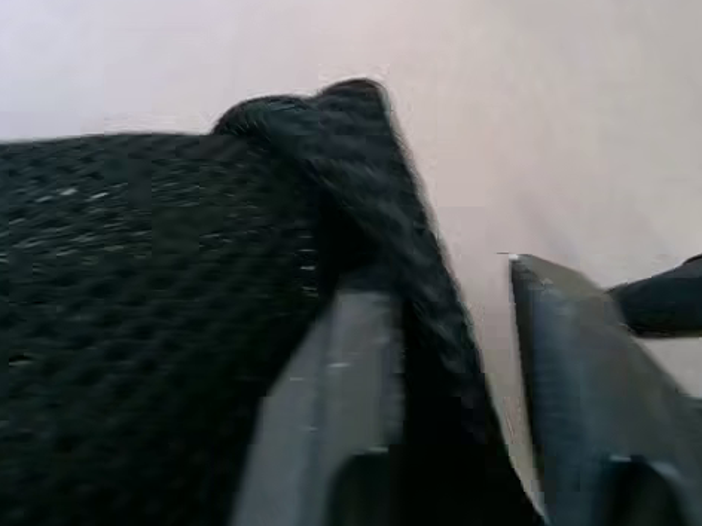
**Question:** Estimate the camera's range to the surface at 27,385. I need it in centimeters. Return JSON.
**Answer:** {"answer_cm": 6.8}

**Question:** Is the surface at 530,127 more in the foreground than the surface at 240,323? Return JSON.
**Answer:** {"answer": false}

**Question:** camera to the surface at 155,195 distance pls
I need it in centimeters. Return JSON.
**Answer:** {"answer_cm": 8.5}

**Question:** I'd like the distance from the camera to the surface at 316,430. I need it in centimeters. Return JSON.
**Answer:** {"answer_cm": 6.1}

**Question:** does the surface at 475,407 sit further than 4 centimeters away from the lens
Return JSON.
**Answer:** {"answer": true}

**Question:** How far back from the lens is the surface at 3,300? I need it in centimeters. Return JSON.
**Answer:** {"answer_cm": 7.1}

